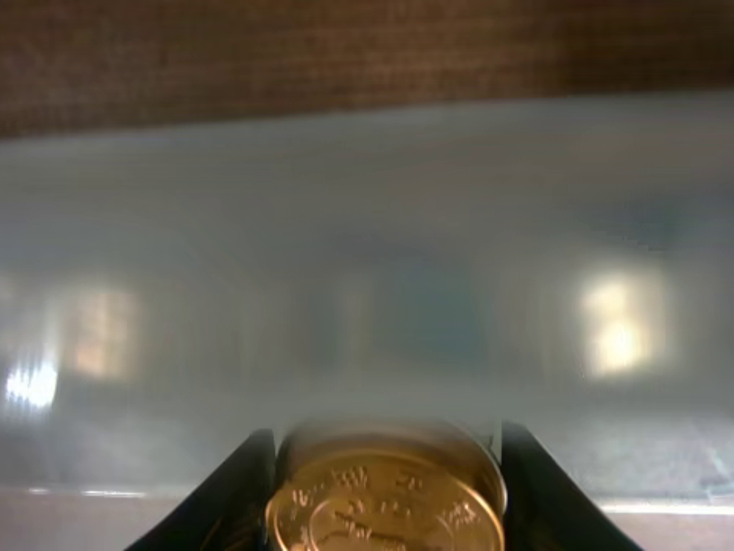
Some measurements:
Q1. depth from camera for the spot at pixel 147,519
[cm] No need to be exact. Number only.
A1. 18

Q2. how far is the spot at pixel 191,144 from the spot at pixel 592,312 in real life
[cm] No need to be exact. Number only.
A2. 11

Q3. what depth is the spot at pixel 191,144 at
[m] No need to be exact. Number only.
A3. 0.12

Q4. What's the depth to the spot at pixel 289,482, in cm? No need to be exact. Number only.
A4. 8

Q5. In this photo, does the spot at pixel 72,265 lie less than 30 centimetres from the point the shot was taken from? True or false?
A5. true

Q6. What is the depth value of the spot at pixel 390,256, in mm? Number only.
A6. 122

